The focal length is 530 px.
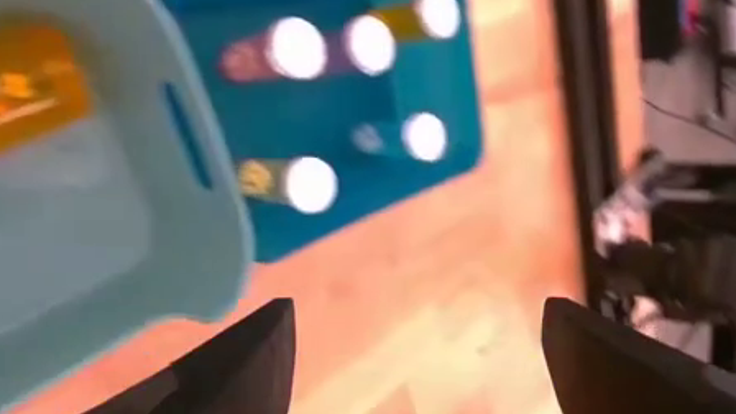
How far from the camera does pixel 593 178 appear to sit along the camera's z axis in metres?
0.550

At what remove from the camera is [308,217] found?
0.282m

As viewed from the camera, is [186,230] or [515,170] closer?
[186,230]

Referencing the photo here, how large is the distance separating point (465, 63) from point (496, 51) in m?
0.134

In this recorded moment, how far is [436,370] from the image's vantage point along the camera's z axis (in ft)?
1.420

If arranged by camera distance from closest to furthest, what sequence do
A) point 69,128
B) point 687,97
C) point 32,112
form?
point 32,112
point 69,128
point 687,97

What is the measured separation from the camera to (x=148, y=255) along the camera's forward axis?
26.2cm

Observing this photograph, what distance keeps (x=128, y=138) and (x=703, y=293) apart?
0.516 meters

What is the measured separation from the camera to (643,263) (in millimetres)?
562

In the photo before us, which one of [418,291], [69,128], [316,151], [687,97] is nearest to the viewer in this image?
[69,128]

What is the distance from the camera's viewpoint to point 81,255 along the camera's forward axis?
0.246 metres

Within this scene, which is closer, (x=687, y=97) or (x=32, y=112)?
(x=32, y=112)

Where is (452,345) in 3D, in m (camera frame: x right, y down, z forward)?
(0.072, 0.118, 0.445)

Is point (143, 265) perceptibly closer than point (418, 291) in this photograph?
Yes

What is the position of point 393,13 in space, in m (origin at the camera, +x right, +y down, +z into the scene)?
(0.015, -0.115, 0.322)

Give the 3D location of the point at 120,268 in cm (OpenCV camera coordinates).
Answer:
(-12.0, 3.0, 25.8)

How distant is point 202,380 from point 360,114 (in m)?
0.296

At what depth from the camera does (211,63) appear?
28.3 centimetres

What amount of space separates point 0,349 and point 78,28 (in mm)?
138

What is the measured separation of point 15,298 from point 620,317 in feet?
1.992

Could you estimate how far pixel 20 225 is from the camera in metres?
0.230

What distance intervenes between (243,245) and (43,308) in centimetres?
10.2

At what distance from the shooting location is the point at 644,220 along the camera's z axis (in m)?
0.628
